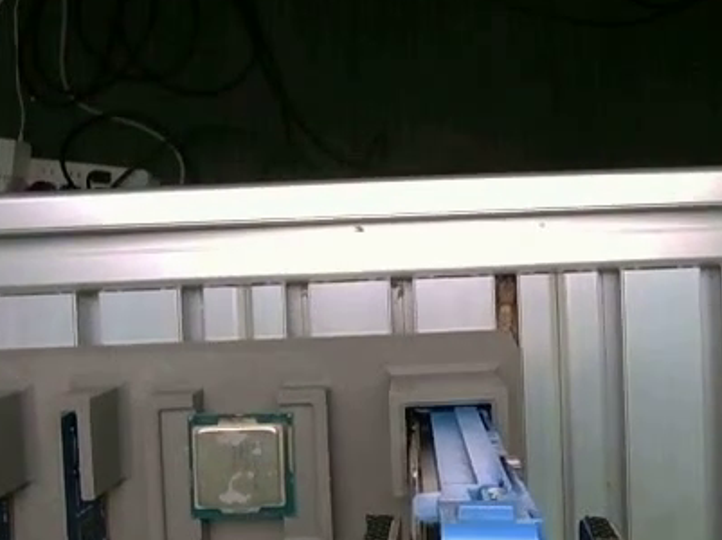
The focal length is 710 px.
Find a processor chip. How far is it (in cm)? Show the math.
Pixel: (242, 468)
Endpoints: (240, 415), (242, 518)
Size in the image = sqrt((242 - 240)^2 + (518 - 415)^2) = 103 px
Real size ≈ 3.7 cm
Depth = focal length * real size / size in the image = 710 * 3.7 / 103 = 25.5 cm
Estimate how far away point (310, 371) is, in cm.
26.2
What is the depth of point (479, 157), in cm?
109.7
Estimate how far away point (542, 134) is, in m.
1.100
